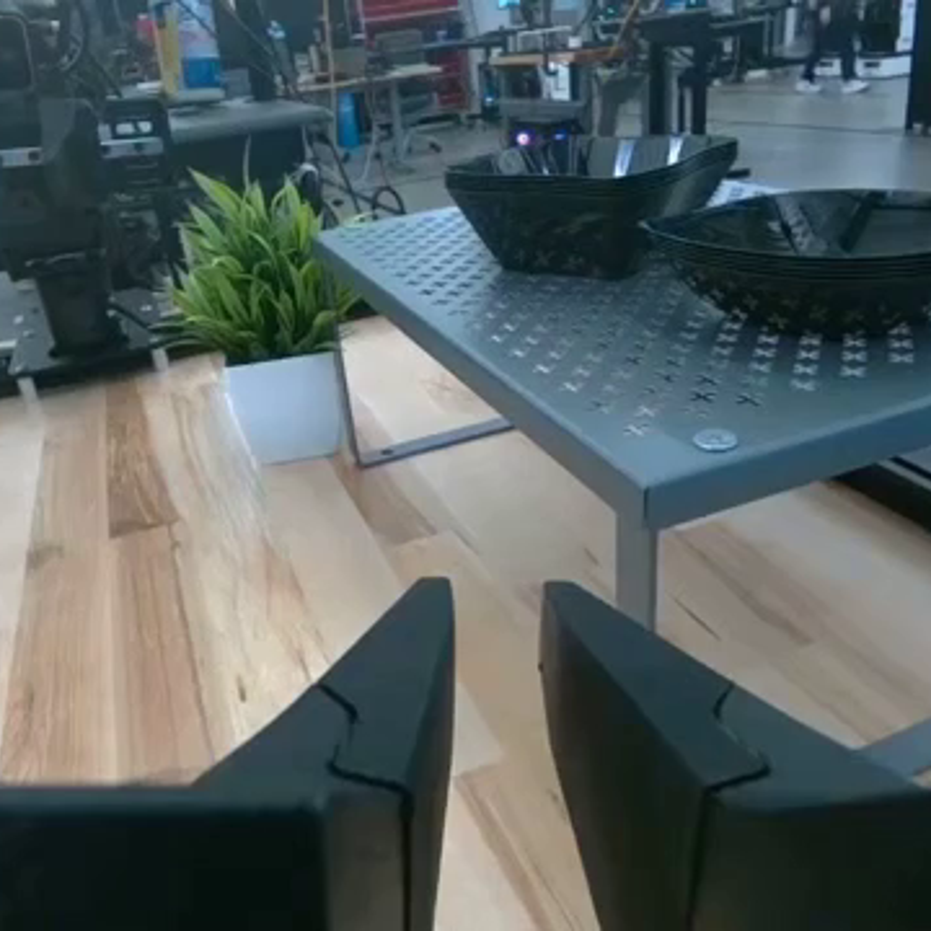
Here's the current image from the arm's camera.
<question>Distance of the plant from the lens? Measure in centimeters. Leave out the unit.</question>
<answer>47.1</answer>
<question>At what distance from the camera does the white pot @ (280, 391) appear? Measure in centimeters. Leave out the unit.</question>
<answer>48.7</answer>
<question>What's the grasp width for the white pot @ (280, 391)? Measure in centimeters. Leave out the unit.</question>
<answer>6.1</answer>
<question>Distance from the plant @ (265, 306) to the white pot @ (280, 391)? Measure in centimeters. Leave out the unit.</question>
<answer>4.9</answer>
